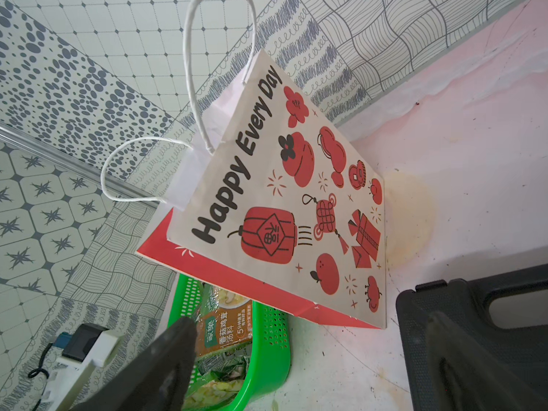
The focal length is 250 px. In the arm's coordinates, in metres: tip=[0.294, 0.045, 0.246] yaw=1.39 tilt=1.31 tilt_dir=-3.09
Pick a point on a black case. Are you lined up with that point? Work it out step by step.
Black case: pixel (528, 351)
Spot straight below the gripper: (476, 394)
Offset right in the picture ≈ 0.056 m
Offset up in the picture ≈ 0.013 m
Picture right, in the arm's axes = (cos(yaw), sin(yaw)) = (cos(1.39), sin(1.39)) = (0.180, 0.984)
Picture up, in the arm's axes = (-sin(yaw), cos(yaw)) = (-0.984, 0.180)
Move = offset right × picture right + offset up × picture up = 0.056 × (0.180, 0.984) + 0.013 × (-0.984, 0.180) = (-0.003, 0.057) m
Goal = tip + move = (0.294, 0.045) + (-0.003, 0.057) = (0.291, 0.102) m
Distance to move = √((-0.003)² + 0.057²) = 0.057 m
Lined up (within 0.02 m)? 0.057 ≥ 0.02, so no
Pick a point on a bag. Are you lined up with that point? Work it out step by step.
Bag: pixel (282, 200)
Spot straight below the gripper: (476, 394)
Offset right in the picture ≈ -0.065 m
Offset up in the picture ≈ 0.121 m
Picture right, in the arm's axes = (cos(yaw), sin(yaw)) = (cos(1.39), sin(1.39)) = (0.180, 0.984)
Picture up, in the arm's axes = (-sin(yaw), cos(yaw)) = (-0.984, 0.180)
Move = offset right × picture right + offset up × picture up = -0.065 × (0.180, 0.984) + 0.121 × (-0.984, 0.180) = (-0.131, -0.042) m
Goal = tip + move = (0.294, 0.045) + (-0.131, -0.042) = (0.163, 0.003) m
Distance to move = √((-0.131)² + (-0.042)²) = 0.138 m
Lined up (within 0.02 m)? 0.138 ≥ 0.02, so no
